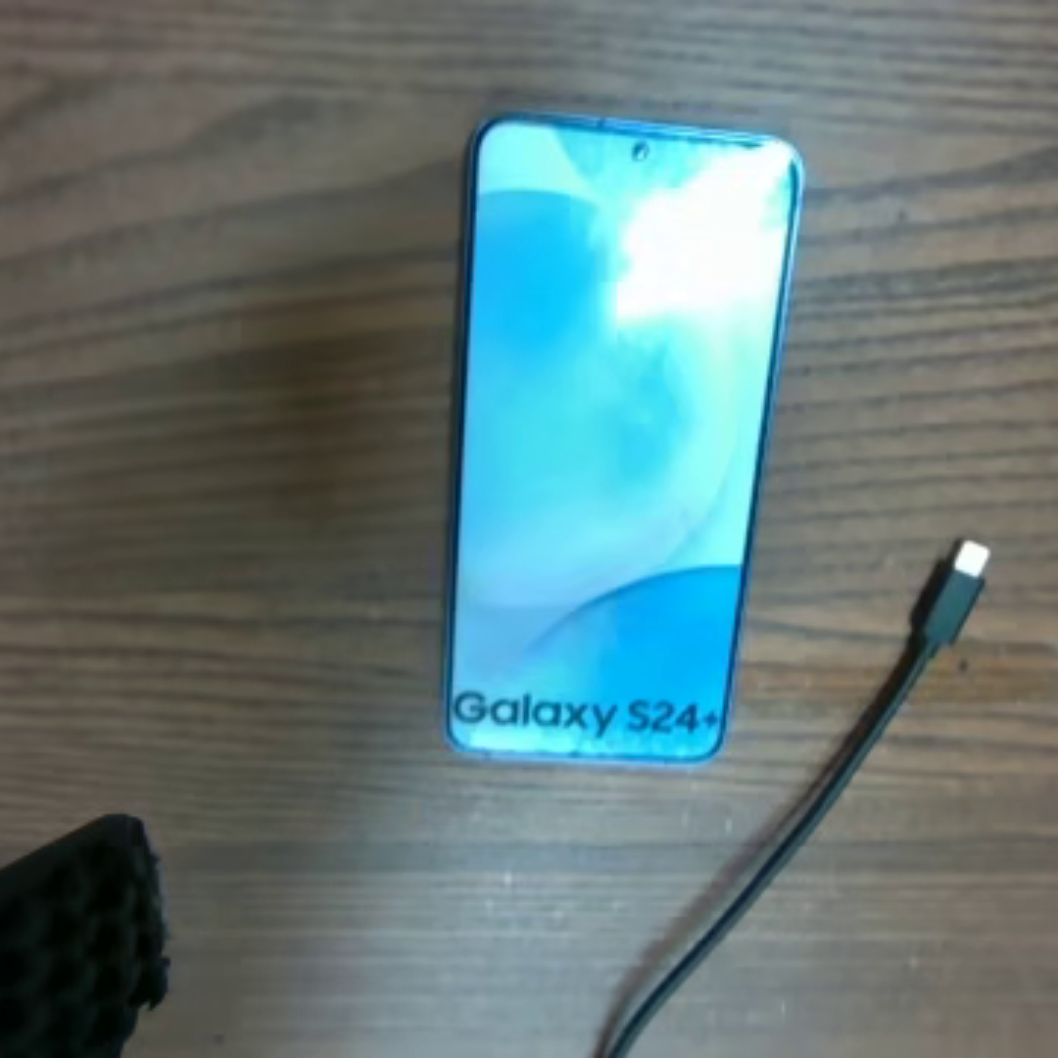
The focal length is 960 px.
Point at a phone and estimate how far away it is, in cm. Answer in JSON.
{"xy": [633, 218], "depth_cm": 21.7}
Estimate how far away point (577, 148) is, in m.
0.212
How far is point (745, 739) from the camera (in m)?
0.267
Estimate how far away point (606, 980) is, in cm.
28.6
